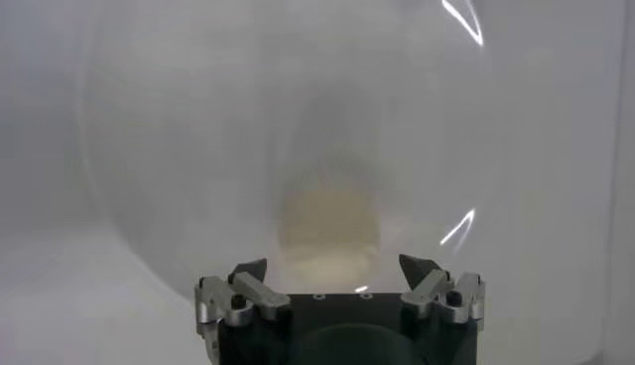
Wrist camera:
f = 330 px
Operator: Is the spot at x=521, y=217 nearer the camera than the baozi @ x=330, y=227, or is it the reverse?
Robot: the baozi @ x=330, y=227
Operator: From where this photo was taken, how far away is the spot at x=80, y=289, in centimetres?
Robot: 21.8 cm
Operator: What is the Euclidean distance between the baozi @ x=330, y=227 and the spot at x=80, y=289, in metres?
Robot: 0.180 m
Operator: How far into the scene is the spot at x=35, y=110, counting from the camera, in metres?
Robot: 0.203 m
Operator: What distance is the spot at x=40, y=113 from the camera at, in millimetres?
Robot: 204 mm
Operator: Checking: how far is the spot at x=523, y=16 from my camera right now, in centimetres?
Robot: 30.5 cm
